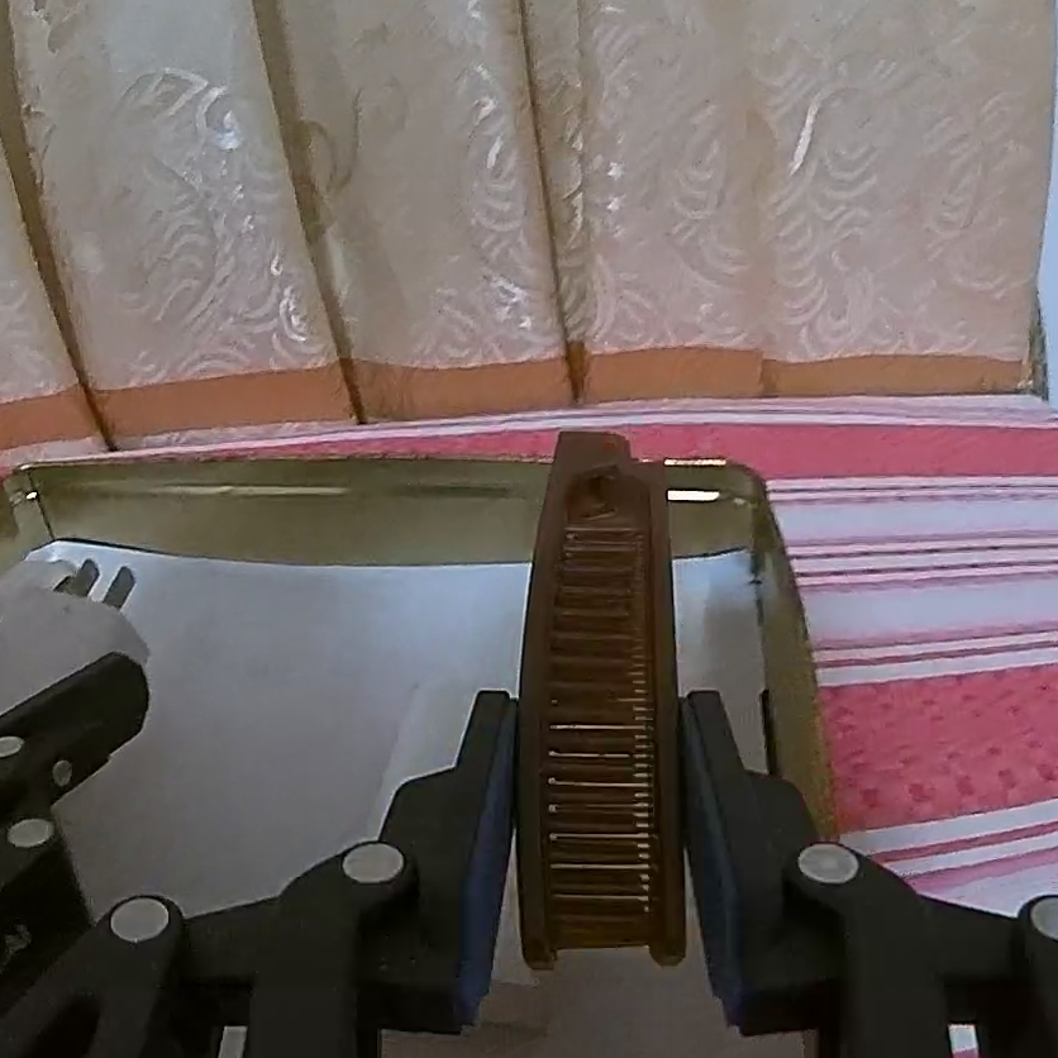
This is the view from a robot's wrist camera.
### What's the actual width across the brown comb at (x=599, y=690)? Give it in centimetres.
2.4 centimetres

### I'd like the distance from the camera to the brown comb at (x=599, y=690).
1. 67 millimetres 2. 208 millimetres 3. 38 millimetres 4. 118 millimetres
4.

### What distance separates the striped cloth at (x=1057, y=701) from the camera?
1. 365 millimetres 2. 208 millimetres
2.

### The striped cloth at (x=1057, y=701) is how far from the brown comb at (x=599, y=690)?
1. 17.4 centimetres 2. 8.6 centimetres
1.

